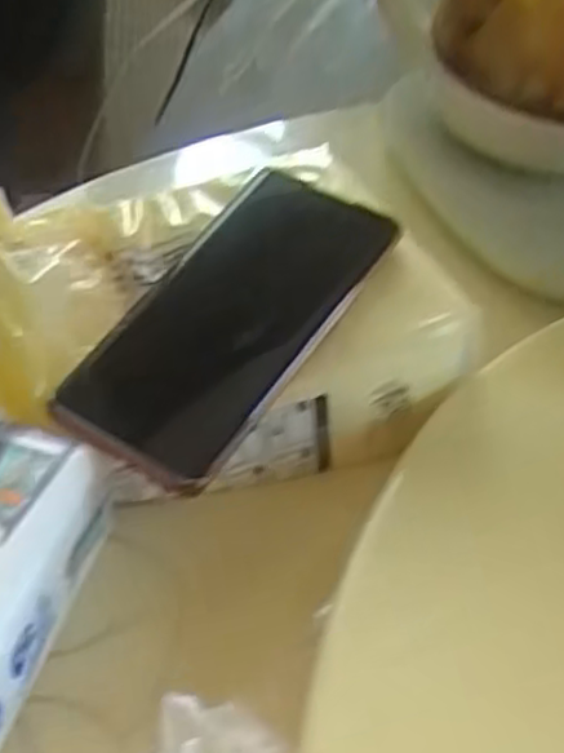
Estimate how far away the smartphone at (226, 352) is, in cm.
37.7
